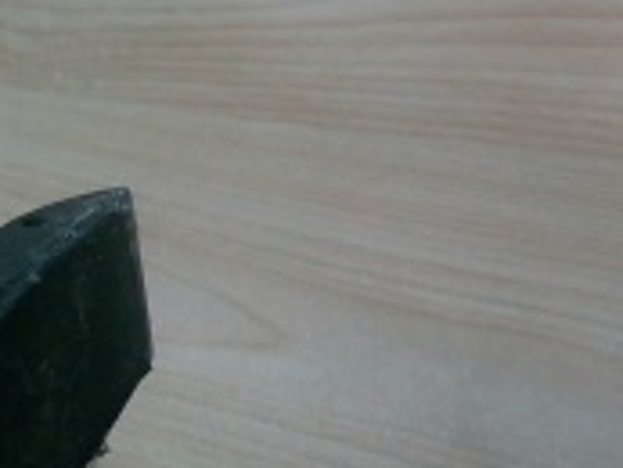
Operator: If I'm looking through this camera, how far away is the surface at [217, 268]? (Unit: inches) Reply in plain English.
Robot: The surface at [217, 268] lies at roughly 6 in from the camera.
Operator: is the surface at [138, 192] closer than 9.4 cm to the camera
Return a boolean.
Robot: false
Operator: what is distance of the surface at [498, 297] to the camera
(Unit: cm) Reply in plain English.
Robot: The distance from the camera to the surface at [498, 297] is 13 cm.
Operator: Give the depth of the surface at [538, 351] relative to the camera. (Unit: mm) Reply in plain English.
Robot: Along the camera's viewing axis, the surface at [538, 351] is 125 mm out.
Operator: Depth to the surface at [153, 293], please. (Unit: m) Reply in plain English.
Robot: The surface at [153, 293] sits 0.16 m from the camera.
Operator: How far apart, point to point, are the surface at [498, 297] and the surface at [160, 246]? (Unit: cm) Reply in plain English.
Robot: The distance separating the surface at [498, 297] and the surface at [160, 246] is roughly 7 cm.
